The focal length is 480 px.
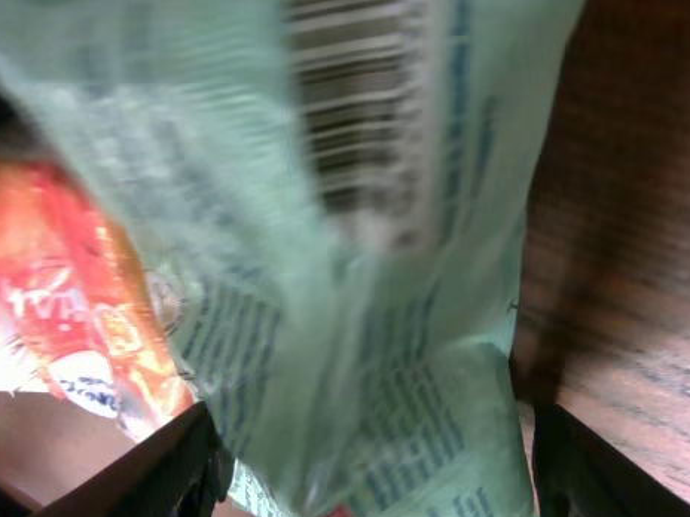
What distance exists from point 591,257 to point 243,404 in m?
0.058

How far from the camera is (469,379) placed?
73 mm

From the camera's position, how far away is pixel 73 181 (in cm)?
9.0

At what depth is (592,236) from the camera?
7.3cm

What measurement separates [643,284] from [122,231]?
0.288 feet

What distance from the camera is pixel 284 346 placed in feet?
0.219

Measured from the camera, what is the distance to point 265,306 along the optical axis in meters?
0.067

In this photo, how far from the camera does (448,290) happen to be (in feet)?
0.220

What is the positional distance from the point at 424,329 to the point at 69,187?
0.228 feet

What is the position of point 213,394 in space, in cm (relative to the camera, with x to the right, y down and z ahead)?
(-1.9, 2.0, 7.3)

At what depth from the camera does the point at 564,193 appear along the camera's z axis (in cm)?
7.1

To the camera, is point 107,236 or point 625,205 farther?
point 107,236

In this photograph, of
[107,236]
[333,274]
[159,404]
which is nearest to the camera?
[333,274]

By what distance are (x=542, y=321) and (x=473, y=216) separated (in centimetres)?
3.3

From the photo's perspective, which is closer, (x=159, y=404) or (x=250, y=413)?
(x=250, y=413)

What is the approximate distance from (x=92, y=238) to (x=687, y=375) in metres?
0.108

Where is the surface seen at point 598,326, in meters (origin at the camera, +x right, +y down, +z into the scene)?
(0.044, 0.012, 0.080)

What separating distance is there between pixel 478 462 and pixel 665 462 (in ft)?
0.148

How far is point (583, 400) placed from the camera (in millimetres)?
90

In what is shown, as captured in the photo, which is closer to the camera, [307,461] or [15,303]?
[307,461]

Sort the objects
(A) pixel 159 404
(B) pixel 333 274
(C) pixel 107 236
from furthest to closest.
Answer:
(A) pixel 159 404, (C) pixel 107 236, (B) pixel 333 274

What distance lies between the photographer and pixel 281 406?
0.220ft

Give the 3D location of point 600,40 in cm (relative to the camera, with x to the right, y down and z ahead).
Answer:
(3.2, -2.8, 5.9)
